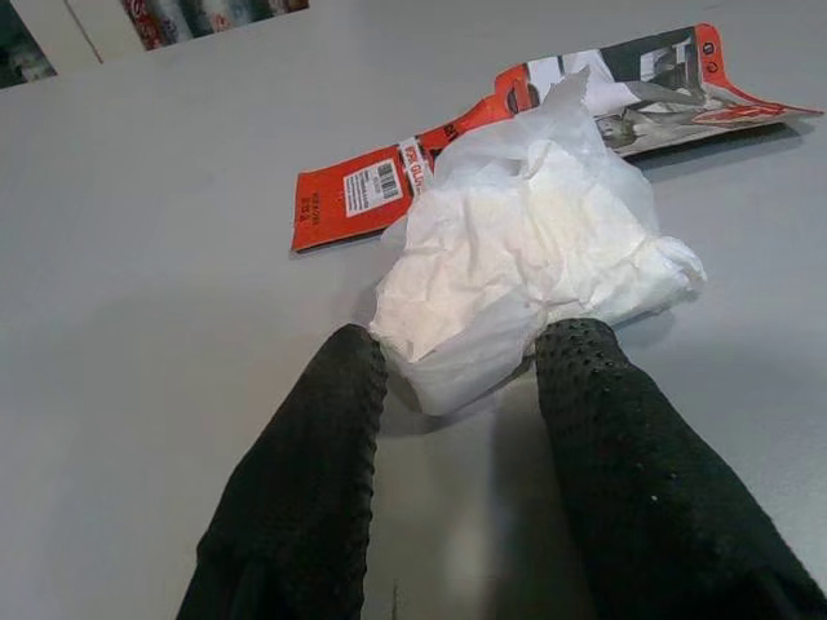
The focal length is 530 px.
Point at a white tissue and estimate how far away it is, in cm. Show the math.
Pixel: (533, 226)
Opposite edges: (370, 330), (642, 178)
Span in pixels = √((642 - 370)² + (330 - 178)²) = 312 px
Actual span ≈ 6.9 cm
Distance = focal length × actual span / span in pixels = 530 × 6.9 / 312 = 11.7 cm
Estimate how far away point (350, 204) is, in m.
0.165
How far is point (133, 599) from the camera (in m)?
0.090
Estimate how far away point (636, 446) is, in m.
0.064
